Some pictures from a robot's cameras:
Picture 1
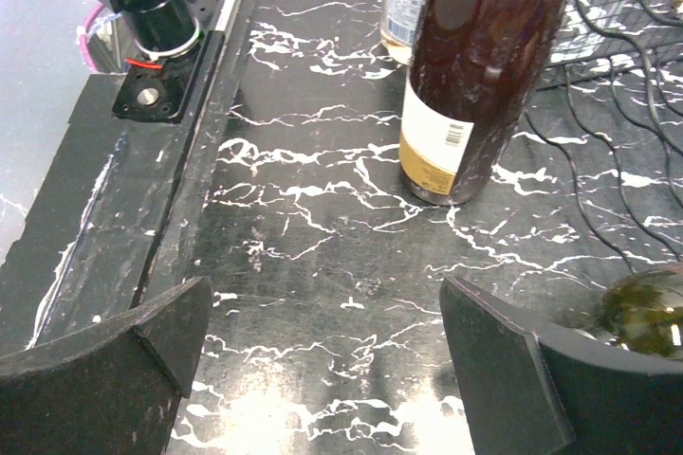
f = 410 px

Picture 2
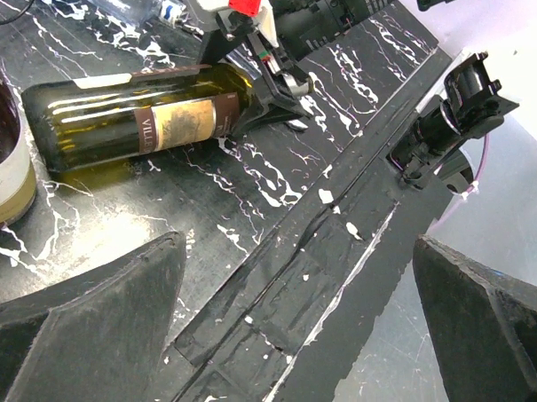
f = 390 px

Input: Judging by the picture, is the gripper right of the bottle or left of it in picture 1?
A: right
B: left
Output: B
